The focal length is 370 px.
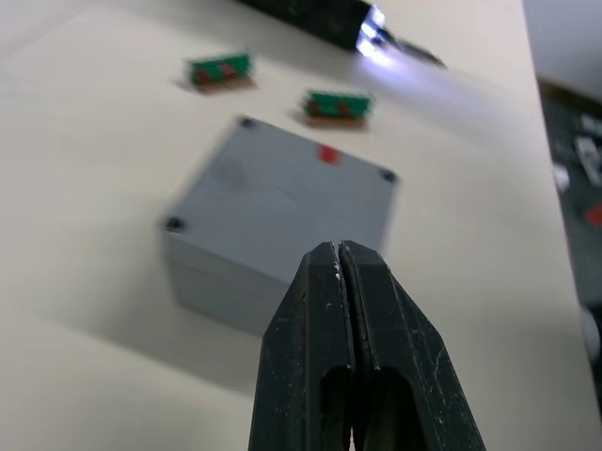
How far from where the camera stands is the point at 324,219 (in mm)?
140

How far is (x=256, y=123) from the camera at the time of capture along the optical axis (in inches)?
6.61

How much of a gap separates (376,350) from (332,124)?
22.1cm

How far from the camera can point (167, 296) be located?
0.165 meters

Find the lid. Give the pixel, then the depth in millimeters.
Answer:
[282,187], 146 millimeters

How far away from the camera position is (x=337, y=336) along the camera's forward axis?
61 millimetres

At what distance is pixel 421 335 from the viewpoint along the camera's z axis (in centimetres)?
6.3

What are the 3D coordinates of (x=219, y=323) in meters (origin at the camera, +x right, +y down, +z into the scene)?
(-0.036, 0.045, 0.163)

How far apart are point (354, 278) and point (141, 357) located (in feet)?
0.379

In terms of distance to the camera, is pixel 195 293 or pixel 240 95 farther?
pixel 240 95

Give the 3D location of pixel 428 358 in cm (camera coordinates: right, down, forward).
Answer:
(2.1, 2.2, 6.0)

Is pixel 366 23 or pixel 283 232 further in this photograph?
pixel 366 23

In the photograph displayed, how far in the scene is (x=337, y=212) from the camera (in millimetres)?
144

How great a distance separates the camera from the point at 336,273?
72mm

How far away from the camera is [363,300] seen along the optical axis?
2.62 inches

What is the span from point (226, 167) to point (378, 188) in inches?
2.51

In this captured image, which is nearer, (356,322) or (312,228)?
(356,322)
